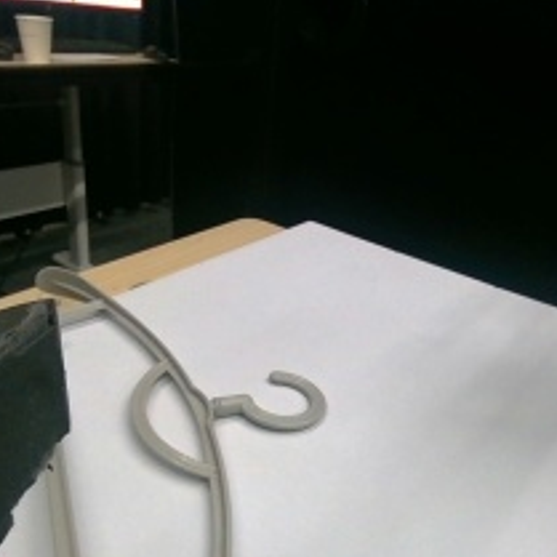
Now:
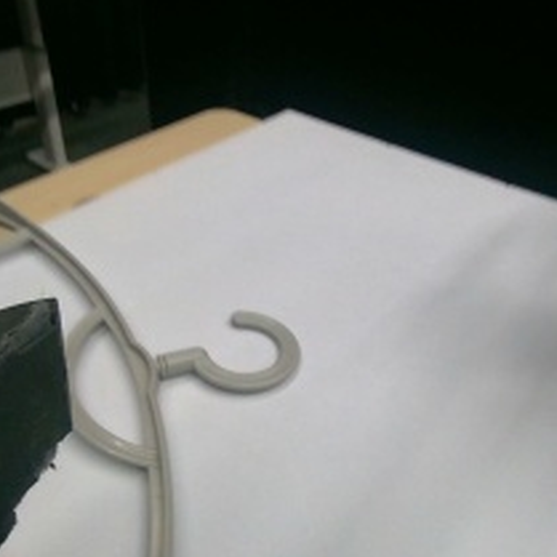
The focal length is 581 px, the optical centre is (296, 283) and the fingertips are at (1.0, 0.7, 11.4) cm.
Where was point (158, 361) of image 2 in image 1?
[213, 402]
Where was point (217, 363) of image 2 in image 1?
[260, 407]
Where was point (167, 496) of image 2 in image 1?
[225, 501]
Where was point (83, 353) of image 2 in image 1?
[152, 395]
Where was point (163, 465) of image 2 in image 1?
[222, 477]
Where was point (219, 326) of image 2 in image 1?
[260, 382]
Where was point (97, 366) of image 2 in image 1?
[163, 405]
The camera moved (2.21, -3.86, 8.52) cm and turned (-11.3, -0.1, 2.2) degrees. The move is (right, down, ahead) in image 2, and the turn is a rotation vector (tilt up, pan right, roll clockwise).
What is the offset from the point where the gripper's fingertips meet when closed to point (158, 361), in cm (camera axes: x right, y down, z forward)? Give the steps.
In image 1: (213, 402)
Lens distortion: small
Corrected for the turn = (213, 402) rotated by (11.3, 0.1, -2.2) degrees = (218, 289)
Disparity in y = 289 - 361 = -72 px
Pixels from centre = 289 - 283 = 6 px
Depth = (focal length * move down - pixels from centre * move ahead) / disparity = (581 * (-3.86) - 6 * 8.52) / (-72) = (-2242.66 - 51.12) / (-72) = -2293.78 / (-72) = 31.9 cm
Right of the camera = (x - centre x) * depth / focal length = (158 - 296) * 31.9 / 581 = -7.6 cm
Down from the camera = (y - centre y) * depth / focal length = (361 - 283) * 31.9 / 581 = 4.3 cm
Offset = (right, down, depth) - fingertips = (-7.6, 4.3, 31.9) - (1.0, 0.7, 11.4) = (-8.6, 3.6, 20.5) cm
If I closed now, would that point be between the fingertips? no
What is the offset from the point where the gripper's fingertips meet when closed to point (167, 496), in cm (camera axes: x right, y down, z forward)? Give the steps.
In image 1: (225, 501)
Lens distortion: small
Corrected for the turn = (225, 501) rotated by (11.3, 0.1, -2.2) degrees = (236, 380)
Disparity in y = 380 - 496 = -116 px
Pixels from centre = 380 - 283 = 97 px
Depth = (focal length * move down - pixels from centre * move ahead) / disparity = (581 * (-3.86) - 97 * 8.52) / (-116) = (-2242.66 - 826.44) / (-116) = -3069.1 / (-116) = 26.5 cm
Right of the camera = (x - centre x) * depth / focal length = (167 - 296) * 26.5 / 581 = -5.9 cm
Down from the camera = (y - centre y) * depth / focal length = (496 - 283) * 26.5 / 581 = 9.7 cm
Offset = (right, down, depth) - fingertips = (-5.9, 9.7, 26.5) - (1.0, 0.7, 11.4) = (-6.9, 9.0, 15.1) cm
If I closed now, would that point be between the fingertips? no
